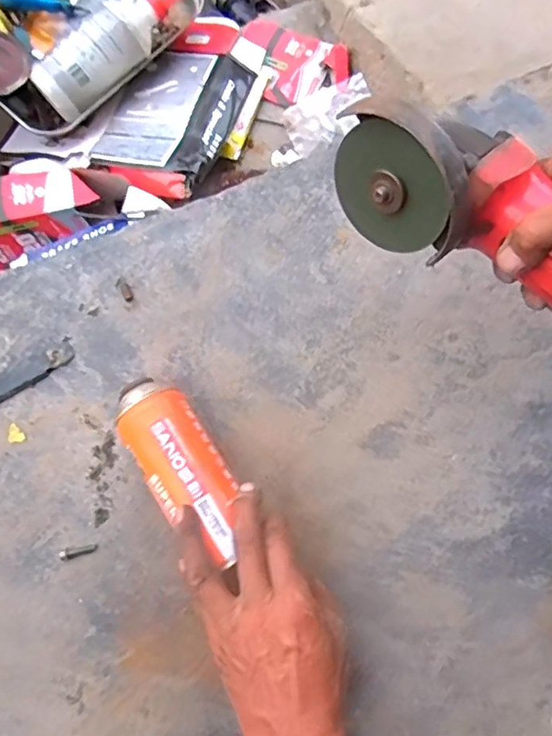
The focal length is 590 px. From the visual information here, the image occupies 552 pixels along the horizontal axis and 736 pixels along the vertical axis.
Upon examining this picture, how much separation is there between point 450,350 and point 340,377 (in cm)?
10.3

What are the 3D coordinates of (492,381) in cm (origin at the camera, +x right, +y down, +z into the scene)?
(19.2, 1.2, 52.0)

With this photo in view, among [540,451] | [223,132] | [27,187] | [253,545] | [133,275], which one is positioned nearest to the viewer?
[253,545]

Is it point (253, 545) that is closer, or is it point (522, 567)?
point (253, 545)

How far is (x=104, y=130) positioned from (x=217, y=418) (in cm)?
39.9

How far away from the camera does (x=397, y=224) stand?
0.41 m

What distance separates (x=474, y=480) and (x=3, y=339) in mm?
433

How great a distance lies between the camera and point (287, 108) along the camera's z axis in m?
0.75

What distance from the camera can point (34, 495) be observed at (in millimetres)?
500

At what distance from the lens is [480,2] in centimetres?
69.7

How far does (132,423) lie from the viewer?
46.1cm

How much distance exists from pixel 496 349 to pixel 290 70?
47.3 centimetres

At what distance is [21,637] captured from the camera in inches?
18.52

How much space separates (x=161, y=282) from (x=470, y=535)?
1.146 ft

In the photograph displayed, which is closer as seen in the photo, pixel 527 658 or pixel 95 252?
pixel 527 658

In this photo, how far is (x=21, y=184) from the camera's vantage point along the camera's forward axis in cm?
63.0

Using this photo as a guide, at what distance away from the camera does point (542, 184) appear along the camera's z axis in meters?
0.39

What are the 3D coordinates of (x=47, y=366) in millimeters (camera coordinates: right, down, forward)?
(-203, -2, 528)

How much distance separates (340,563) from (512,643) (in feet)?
0.47

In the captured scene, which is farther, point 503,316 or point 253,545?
point 503,316

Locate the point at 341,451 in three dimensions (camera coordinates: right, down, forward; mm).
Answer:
(56, 72, 506)

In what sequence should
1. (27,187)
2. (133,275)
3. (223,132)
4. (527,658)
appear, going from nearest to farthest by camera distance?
(527,658) → (133,275) → (27,187) → (223,132)

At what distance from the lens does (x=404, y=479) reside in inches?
19.60
